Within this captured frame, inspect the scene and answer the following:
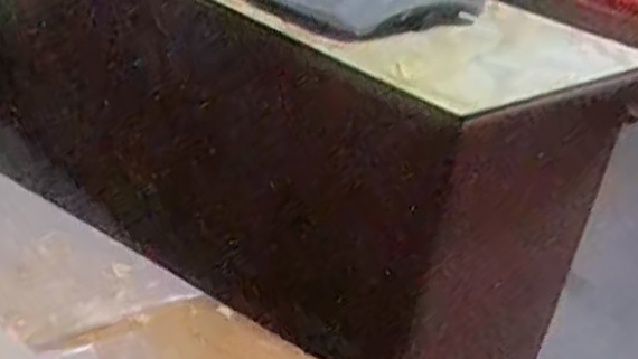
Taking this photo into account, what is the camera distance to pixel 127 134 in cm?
176.9

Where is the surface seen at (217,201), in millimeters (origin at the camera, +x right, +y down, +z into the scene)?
(-212, 47, 1699)

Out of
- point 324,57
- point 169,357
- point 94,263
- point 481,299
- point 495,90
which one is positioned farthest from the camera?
point 495,90

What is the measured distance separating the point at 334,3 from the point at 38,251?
0.761 m

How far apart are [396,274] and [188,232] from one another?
1.667 ft

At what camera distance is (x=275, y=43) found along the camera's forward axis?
1.413 m

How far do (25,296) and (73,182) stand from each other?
98.7 centimetres

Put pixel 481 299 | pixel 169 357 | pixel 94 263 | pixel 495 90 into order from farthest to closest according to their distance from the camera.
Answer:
pixel 495 90 → pixel 481 299 → pixel 94 263 → pixel 169 357

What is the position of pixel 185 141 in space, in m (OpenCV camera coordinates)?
(-0.276, -0.078, 1.678)

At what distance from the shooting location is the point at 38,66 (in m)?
1.852

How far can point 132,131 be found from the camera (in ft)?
5.773

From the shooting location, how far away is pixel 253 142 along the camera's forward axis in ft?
5.131

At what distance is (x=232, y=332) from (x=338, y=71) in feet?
1.705

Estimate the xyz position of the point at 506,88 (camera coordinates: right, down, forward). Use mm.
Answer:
(362, -175, 1640)

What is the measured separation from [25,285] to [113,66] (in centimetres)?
81.9

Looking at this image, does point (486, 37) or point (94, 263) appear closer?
point (94, 263)

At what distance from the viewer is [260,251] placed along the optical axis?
1689mm

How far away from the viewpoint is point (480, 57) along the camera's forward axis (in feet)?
5.365

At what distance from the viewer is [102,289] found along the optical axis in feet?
3.259

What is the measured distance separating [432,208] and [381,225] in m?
0.129

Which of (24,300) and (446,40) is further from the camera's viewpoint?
(446,40)

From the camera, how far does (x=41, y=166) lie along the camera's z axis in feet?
6.816
